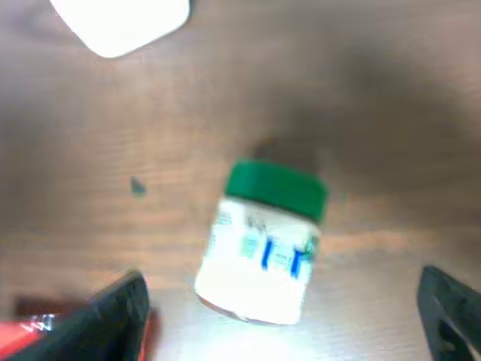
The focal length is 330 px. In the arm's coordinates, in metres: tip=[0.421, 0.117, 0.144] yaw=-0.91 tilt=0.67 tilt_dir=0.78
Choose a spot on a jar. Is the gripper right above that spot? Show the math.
Jar: pixel (254, 275)
Where the gripper would land: (291, 278)
Offset right in the picture ≈ -0.020 m
Offset up in the picture ≈ 0.002 m
Picture right, in the arm's axes = (cos(yaw), sin(yaw)) = (cos(-0.91), sin(-0.91)) = (0.614, -0.790)
Picture up, in the arm's axes = (-sin(yaw), cos(yaw)) = (0.790, 0.614)
Move = offset right × picture right + offset up × picture up = -0.020 × (0.614, -0.790) + 0.002 × (0.790, 0.614) = (-0.011, 0.017) m
Goal = tip + move = (0.421, 0.117) + (-0.011, 0.017) = (0.410, 0.134) m
Length of the move = √((-0.011)² + 0.017²) = 0.02025 m
Lined up (within 0.02 m)? 0.02025 ≥ 0.02, so no
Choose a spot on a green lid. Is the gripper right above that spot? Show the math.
Green lid: pixel (265, 182)
Where the gripper would land: (291, 278)
Offset right in the picture ≈ -0.016 m
Offset up in the picture ≈ 0.054 m
Picture right, in the arm's axes = (cos(yaw), sin(yaw)) = (cos(-0.91), sin(-0.91)) = (0.614, -0.790)
Picture up, in the arm's axes = (-sin(yaw), cos(yaw)) = (0.790, 0.614)
Move = offset right × picture right + offset up × picture up = -0.016 × (0.614, -0.790) + 0.054 × (0.790, 0.614) = (0.033, 0.046) m
Goal = tip + move = (0.421, 0.117) + (0.033, 0.046) = (0.454, 0.163) m
Length of the move = √(0.033² + 0.046²) = 0.057 m
Lined up (within 0.02 m)? 0.057 ≥ 0.02, so no
